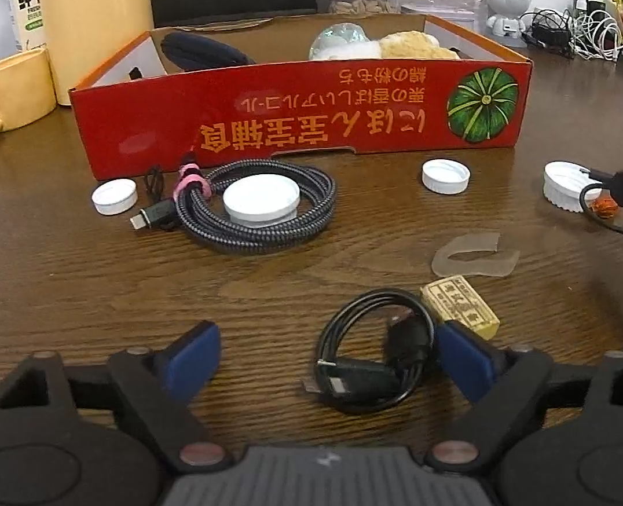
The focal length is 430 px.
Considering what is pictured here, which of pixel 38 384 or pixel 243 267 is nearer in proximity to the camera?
pixel 38 384

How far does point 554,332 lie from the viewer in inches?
6.58

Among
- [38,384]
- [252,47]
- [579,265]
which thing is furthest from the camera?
[252,47]

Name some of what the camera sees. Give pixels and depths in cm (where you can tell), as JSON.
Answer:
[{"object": "cluttered wooden desk", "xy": [43, 251], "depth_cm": 22.6}, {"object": "red box", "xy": [310, 106], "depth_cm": 27.0}, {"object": "black cable", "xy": [373, 370]}]

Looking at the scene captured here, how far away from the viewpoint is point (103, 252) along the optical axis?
0.22 metres

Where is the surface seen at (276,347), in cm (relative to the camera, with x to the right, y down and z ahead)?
(-1.4, 3.8, 17.3)

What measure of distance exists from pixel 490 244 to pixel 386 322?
3.04 inches

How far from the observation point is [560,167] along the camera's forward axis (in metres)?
0.25

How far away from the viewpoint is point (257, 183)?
241 millimetres

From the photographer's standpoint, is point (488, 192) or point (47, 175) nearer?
point (488, 192)

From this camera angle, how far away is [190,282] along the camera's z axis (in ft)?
0.67

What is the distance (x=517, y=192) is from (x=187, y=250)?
20.5 centimetres

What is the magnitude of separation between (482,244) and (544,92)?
1.131 feet

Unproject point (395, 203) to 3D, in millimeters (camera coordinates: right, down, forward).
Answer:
(49, -29, 250)

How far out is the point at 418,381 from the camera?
147 mm

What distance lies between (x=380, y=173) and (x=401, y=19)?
27.5 centimetres

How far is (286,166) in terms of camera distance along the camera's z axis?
269 mm

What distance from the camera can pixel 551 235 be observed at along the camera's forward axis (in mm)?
220
